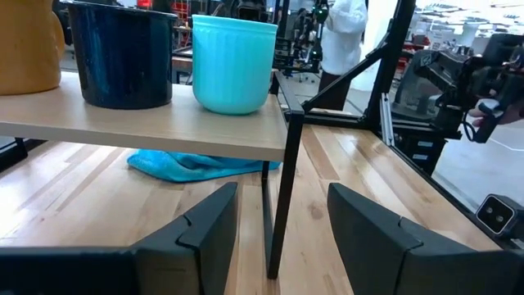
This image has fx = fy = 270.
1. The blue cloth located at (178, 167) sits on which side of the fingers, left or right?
Left, that's it.
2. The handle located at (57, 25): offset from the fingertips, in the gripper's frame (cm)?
Measured from the fingertips in the tool frame, the handle located at (57, 25) lies 25.3 cm to the left, 8.7 cm up and 24.2 cm forward.
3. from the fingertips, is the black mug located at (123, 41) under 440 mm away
yes
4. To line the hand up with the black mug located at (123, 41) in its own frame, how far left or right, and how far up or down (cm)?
The alignment correction needed for the black mug located at (123, 41) in the gripper's own frame is 13.6 cm to the left and 6.6 cm up.
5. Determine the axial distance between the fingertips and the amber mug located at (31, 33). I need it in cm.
About 18.9 cm along the axis.
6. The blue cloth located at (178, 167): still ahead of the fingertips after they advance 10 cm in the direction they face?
yes
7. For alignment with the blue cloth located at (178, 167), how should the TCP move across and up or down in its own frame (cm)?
The sideways and vertical offset from the gripper's axis to the blue cloth located at (178, 167) is 15.2 cm to the left and 12.3 cm down.
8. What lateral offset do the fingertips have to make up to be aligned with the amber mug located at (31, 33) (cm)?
24.3 cm to the left to line up with the amber mug located at (31, 33).
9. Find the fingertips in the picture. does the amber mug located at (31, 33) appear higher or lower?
The amber mug located at (31, 33) is higher in the picture.
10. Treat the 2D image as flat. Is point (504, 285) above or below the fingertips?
Point (504, 285) appears below the fingertips in the 2D image.
